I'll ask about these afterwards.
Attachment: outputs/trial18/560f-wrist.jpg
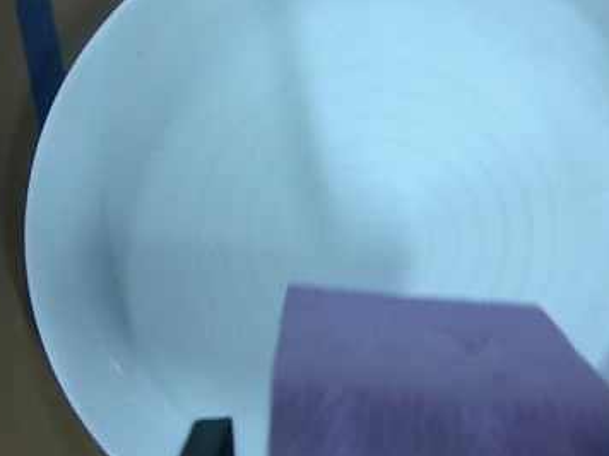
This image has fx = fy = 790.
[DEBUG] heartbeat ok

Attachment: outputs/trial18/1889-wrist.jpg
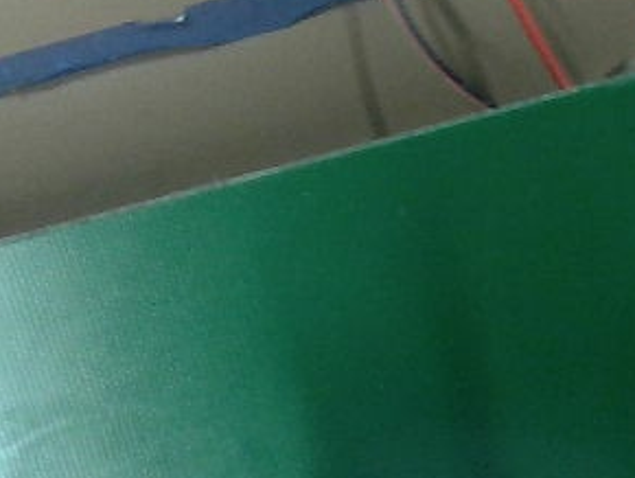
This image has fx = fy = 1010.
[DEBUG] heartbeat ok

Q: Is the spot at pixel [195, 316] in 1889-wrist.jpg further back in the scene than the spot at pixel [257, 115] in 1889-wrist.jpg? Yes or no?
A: No.
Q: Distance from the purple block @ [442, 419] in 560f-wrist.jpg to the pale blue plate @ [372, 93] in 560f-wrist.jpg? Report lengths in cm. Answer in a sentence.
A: The estimated distance from the purple block @ [442, 419] in 560f-wrist.jpg to the pale blue plate @ [372, 93] in 560f-wrist.jpg is 11.0 centimetres.
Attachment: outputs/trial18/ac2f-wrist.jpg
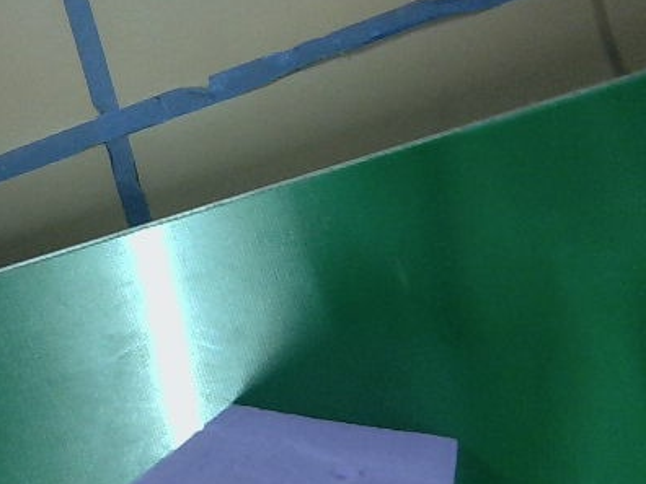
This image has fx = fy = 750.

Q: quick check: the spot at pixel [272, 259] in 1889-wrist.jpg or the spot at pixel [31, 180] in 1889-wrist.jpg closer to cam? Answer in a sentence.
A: Of the spot at pixel [272, 259] in 1889-wrist.jpg and the spot at pixel [31, 180] in 1889-wrist.jpg, the shallower in depth is the spot at pixel [272, 259] in 1889-wrist.jpg.
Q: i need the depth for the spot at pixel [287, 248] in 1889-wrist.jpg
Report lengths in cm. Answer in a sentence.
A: The distance between the lens and the spot at pixel [287, 248] in 1889-wrist.jpg is 15.0 centimetres.
